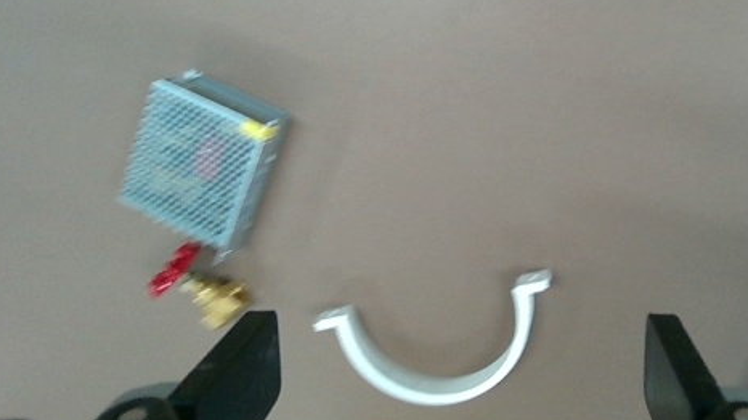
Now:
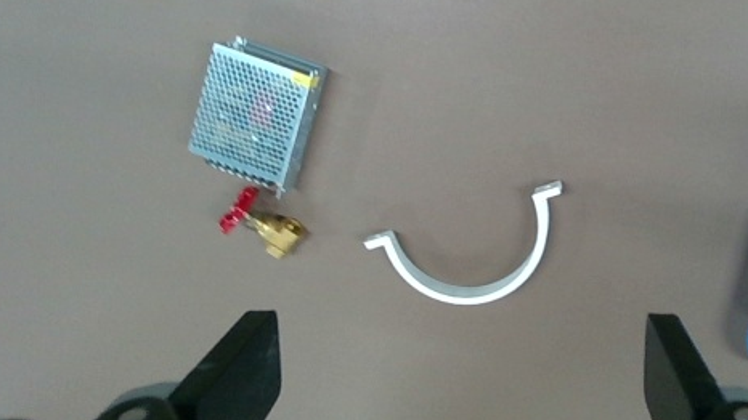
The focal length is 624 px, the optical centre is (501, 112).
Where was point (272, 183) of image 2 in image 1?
[214, 242]
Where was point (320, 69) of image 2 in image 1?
[279, 117]
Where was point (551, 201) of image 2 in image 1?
[536, 296]
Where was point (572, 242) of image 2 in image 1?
[556, 342]
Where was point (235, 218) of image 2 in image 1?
[169, 279]
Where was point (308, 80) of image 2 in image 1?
[264, 131]
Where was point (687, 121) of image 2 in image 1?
[704, 215]
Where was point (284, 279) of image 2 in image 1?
hidden
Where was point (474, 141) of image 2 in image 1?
[452, 215]
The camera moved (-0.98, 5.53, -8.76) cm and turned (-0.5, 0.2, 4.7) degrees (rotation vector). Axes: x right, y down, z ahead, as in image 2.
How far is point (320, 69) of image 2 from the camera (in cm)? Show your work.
Match in image 1: (279, 117)
Lens distortion: small
With the camera's turn undone = (279, 117) rotated by (0.5, -0.2, -4.7) degrees = (278, 130)
Parallax in y = 130 - 69 = 61 px
Pixels from centre = 130 - 112 = 18 px
Depth = (focal length * move down - pixels from centre * move ahead) / parallax = (624 * 5.53 - 18 * (-8.76)) / 61 = (3450.72 - (-157.68)) / 61 = 3608.4 / 61 = 59.2 cm
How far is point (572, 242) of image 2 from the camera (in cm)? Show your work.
Match in image 1: (556, 342)
Lens distortion: small
With the camera's turn undone = (556, 342) rotated by (0.5, -0.2, -4.7) degrees = (572, 331)
Parallax in y = 331 - 242 = 89 px
Pixels from centre = 331 - 112 = 219 px
Depth = (focal length * move down - pixels from centre * move ahead) / parallax = (624 * 5.53 - 219 * (-8.76)) / 89 = (3450.72 - (-1918.44)) / 89 = 5369.16 / 89 = 60.3 cm
